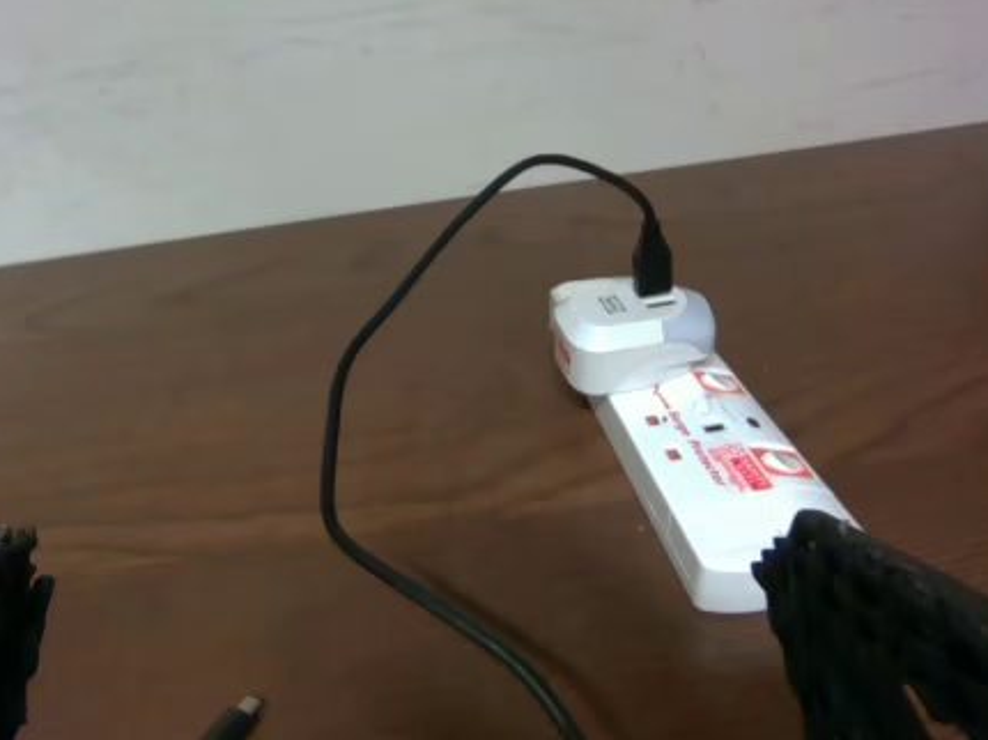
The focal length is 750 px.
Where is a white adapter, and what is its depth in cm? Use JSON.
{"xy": [722, 476], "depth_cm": 28.0}
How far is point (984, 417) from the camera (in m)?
0.321
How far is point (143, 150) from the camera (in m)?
0.575
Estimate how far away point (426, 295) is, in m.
0.479
